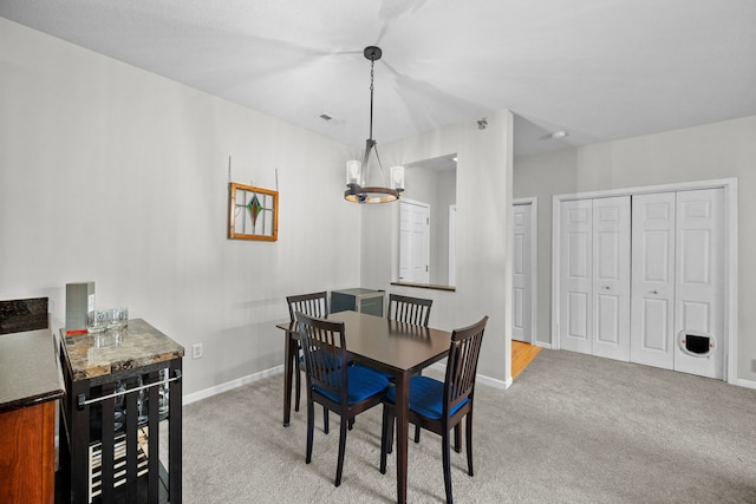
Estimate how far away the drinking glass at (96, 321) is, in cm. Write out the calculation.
Edges: (96, 309), (96, 333)
Actual span ≈ 13.1 cm
Span in pixels = 333 − 309 = 24 px
Focal length ≈ 330 px
Depth = focal length × actual span ÷ span in pixels = 330 × 13.1 ÷ 24 = 180.1 cm
